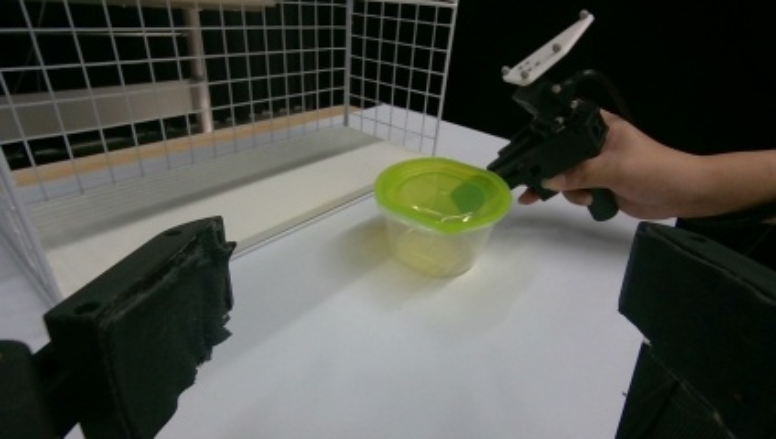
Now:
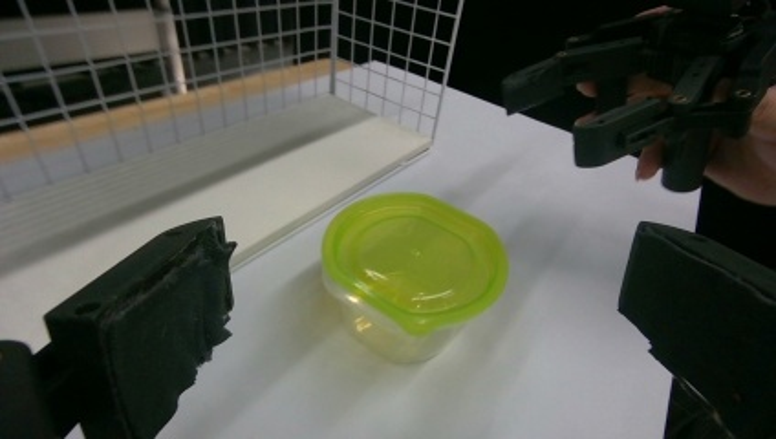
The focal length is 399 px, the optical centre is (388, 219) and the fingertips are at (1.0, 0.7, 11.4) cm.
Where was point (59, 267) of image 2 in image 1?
[103, 241]
